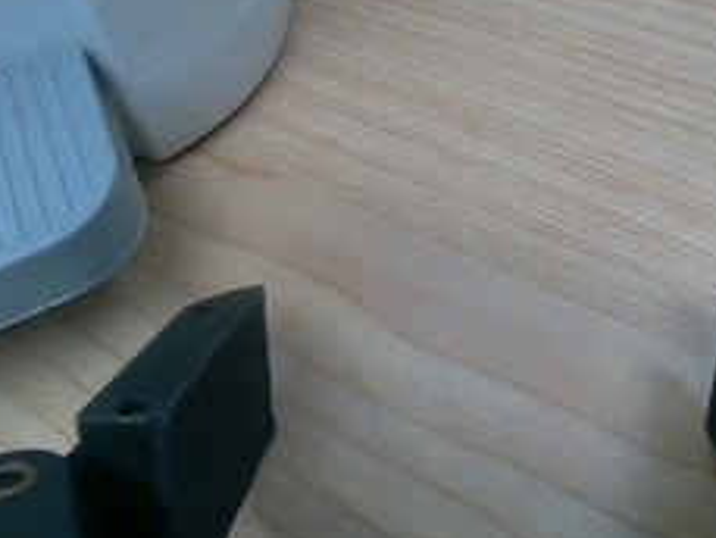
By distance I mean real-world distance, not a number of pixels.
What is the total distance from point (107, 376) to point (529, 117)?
9.2 cm

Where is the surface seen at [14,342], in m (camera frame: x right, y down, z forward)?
(-0.058, 0.013, 0.120)

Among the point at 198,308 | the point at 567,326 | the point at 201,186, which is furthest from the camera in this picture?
the point at 201,186

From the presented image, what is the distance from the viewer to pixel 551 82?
140 mm

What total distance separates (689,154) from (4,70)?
0.119m

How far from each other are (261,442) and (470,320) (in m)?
0.039

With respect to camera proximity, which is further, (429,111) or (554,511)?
(429,111)

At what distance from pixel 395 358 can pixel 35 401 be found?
58 millimetres

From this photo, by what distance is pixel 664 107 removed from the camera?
0.439 ft

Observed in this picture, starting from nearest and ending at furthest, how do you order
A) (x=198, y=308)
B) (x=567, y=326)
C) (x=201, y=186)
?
(x=198, y=308) < (x=567, y=326) < (x=201, y=186)

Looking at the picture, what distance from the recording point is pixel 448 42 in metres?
0.149

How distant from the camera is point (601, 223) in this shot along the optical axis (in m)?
0.121

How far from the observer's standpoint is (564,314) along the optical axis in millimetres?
112

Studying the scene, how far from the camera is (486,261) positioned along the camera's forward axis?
0.119 metres

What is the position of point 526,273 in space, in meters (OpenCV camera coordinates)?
(0.030, 0.001, 0.117)

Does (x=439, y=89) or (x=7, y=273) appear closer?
(x=7, y=273)

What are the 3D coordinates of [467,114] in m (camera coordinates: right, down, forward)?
(0.022, -0.031, 0.137)

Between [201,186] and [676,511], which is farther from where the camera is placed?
[201,186]

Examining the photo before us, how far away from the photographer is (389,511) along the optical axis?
0.098 m

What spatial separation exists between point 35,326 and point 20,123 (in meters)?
0.036

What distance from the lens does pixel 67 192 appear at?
0.312 ft

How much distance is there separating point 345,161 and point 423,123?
1.8 cm

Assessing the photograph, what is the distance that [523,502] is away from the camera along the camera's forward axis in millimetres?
96
